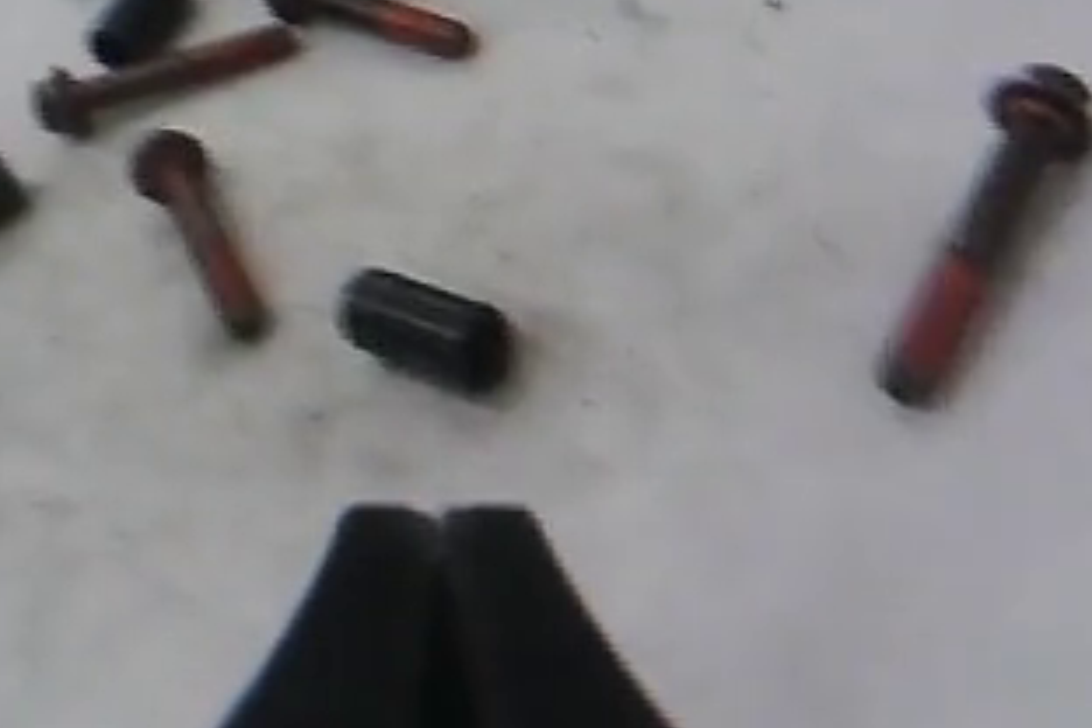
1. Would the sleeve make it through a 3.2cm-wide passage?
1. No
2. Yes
2. Yes
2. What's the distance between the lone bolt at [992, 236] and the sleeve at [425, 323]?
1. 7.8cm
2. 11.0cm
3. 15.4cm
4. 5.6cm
2. 11.0cm
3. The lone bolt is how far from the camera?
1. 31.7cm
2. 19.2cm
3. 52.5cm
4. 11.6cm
1. 31.7cm
